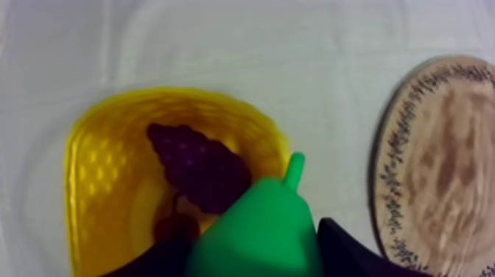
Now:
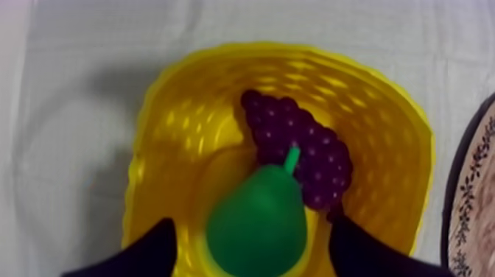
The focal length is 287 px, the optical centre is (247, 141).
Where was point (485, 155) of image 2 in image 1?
[406, 141]
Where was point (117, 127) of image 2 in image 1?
hidden
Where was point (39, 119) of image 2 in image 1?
[12, 169]
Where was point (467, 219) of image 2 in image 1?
[397, 206]
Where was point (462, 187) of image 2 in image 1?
[382, 176]
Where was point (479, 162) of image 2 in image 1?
[399, 148]
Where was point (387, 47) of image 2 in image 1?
[279, 59]
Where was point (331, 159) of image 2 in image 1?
[224, 171]
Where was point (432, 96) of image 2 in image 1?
[333, 95]
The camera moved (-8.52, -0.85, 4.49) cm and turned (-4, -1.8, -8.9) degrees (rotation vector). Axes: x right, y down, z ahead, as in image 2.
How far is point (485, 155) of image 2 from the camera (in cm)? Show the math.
In image 1: (406, 141)
Lens distortion: too large to triangulate
Estimated depth ≈ 25.0 cm
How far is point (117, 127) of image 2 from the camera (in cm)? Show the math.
In image 1: hidden, so can't triangulate
Estimated depth ≈ 28.9 cm
